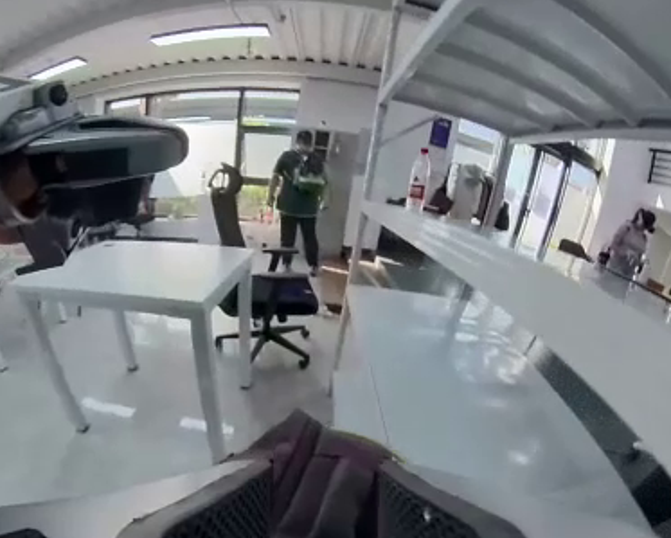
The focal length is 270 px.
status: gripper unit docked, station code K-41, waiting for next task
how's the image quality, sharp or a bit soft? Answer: a bit soft and blurry
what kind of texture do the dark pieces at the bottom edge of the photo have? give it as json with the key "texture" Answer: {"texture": "mesh"}
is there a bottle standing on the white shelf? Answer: yes, there is
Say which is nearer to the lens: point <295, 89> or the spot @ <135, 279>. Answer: The spot @ <135, 279>.
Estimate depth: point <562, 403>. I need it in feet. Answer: Roughly 1.9 ft.
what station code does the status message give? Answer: the station code is K-41.
